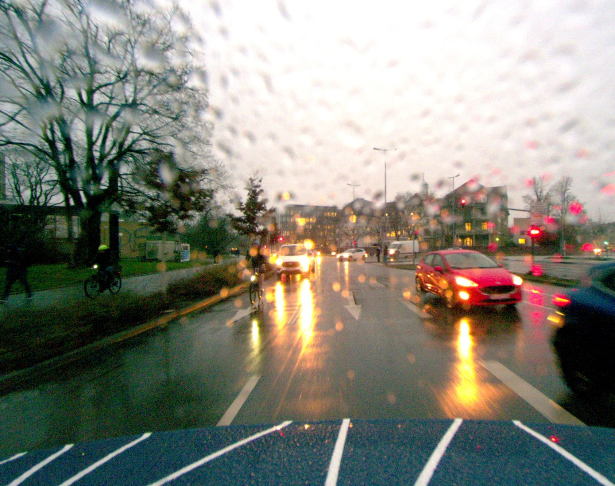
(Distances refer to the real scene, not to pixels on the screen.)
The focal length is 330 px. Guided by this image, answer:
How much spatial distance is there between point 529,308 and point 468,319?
4.32 ft

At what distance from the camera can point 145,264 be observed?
29707 millimetres

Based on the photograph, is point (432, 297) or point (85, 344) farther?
point (432, 297)

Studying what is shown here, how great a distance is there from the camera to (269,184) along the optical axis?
861 inches

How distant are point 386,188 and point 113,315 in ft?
103

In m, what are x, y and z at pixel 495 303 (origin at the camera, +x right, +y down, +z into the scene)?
(4.23, 1.33, 6.91)

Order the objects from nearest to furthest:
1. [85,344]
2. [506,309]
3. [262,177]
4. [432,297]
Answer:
[85,344] < [506,309] < [432,297] < [262,177]

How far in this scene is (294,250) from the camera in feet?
78.7

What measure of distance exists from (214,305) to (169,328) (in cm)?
306

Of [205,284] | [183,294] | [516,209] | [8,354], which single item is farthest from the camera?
[516,209]

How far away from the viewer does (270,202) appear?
22294 millimetres

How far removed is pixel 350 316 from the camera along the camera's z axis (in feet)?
26.8

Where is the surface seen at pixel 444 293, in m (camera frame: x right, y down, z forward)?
(3.50, 1.28, 8.02)

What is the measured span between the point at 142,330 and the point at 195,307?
8.67 feet

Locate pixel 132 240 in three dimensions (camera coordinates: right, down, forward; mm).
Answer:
(-26363, -362, 55021)

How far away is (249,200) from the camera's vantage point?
2163 centimetres

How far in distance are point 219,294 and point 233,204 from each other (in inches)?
396

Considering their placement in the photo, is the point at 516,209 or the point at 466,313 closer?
the point at 466,313

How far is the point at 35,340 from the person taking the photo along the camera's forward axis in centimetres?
574

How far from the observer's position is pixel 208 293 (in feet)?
38.3

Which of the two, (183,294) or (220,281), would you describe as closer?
(183,294)

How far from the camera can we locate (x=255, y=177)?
868 inches

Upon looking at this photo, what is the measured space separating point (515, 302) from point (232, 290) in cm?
1049
